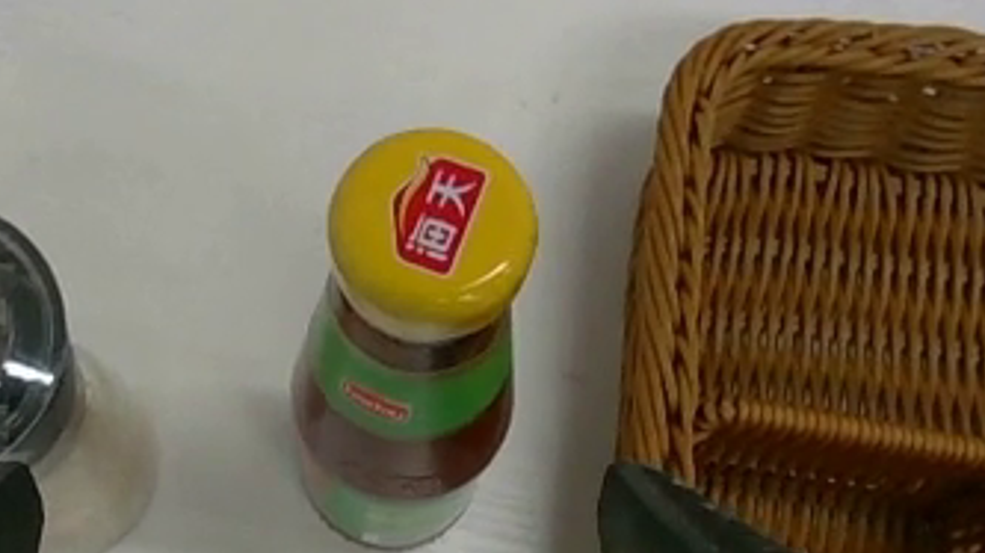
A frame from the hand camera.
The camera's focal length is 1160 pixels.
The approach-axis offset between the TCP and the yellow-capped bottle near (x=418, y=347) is 4 centimeters.
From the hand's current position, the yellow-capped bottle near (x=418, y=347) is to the right.
